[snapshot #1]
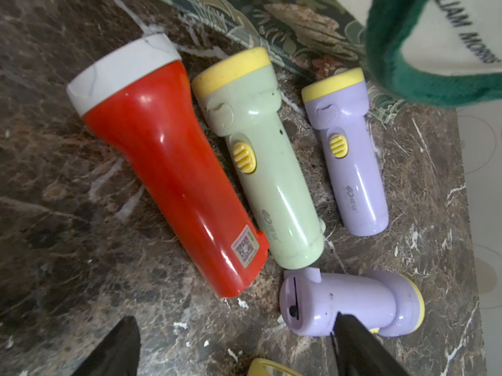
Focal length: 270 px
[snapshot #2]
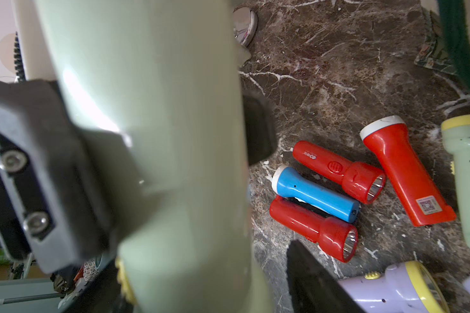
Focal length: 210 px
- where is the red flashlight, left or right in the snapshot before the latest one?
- left
